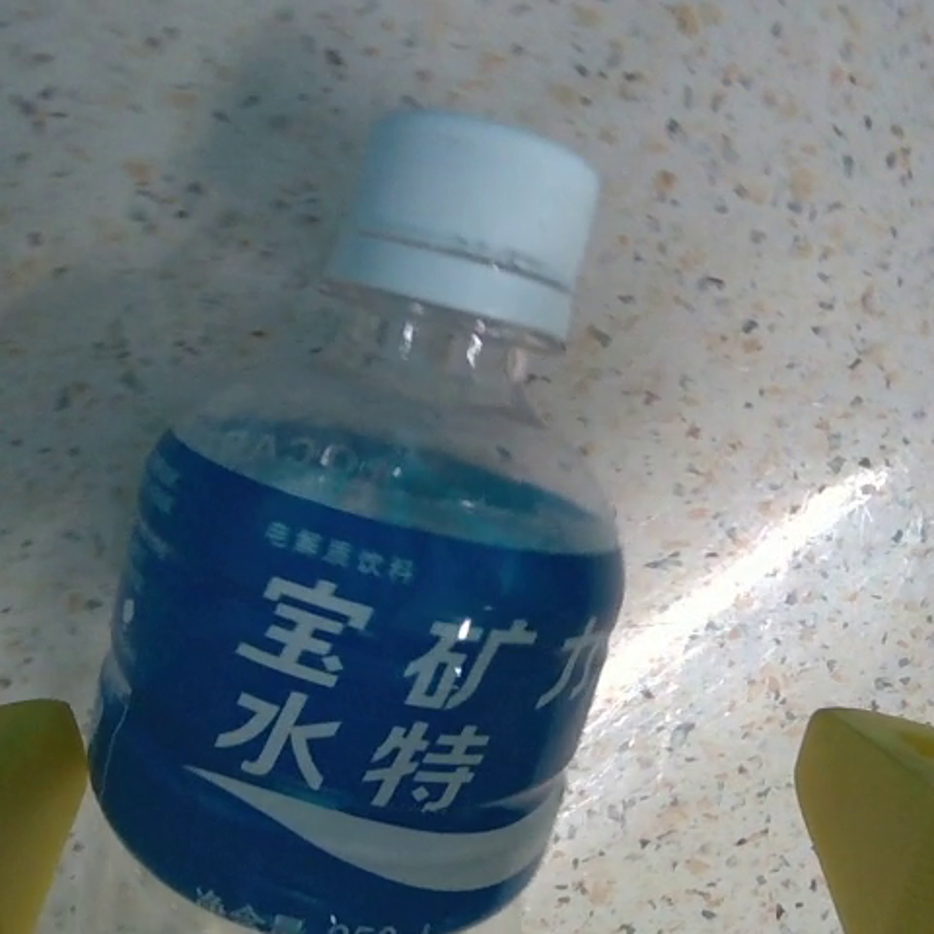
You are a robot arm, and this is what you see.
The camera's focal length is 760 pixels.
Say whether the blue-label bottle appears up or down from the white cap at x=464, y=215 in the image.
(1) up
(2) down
2

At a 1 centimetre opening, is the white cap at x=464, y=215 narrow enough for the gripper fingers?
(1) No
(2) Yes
1

